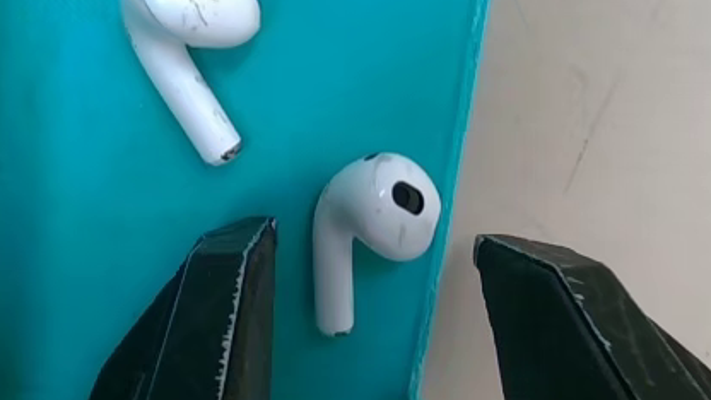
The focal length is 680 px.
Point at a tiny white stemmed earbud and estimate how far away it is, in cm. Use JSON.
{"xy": [383, 204], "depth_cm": 9.2}
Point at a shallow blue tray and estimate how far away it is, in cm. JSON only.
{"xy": [38, 195], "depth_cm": 9.7}
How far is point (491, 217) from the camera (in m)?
0.107
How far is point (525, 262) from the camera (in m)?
0.091
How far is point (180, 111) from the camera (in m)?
0.092
